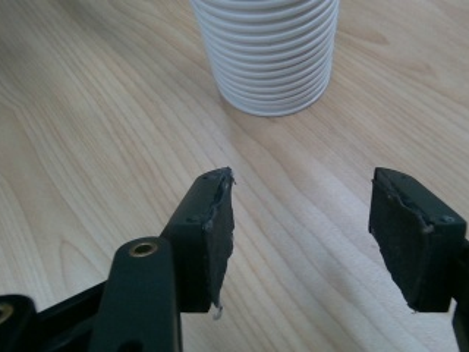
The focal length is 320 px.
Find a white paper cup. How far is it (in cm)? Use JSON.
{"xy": [268, 37], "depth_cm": 13.6}
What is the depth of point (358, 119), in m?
0.18
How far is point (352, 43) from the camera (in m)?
0.21
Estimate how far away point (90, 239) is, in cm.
16.2
